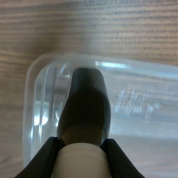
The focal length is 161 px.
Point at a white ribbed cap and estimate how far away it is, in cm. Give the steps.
Position in the image: (81, 160)
Edges: (55, 160), (106, 160)
Apparent size = 106 - 55 = 51 px
Actual size ~ 2.4 cm
Depth = focal length * actual size / apparent size = 161 * 2.4 / 51 = 7.6 cm
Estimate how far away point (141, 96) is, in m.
0.225
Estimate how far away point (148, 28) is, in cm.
19.5
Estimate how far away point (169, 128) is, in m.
0.247
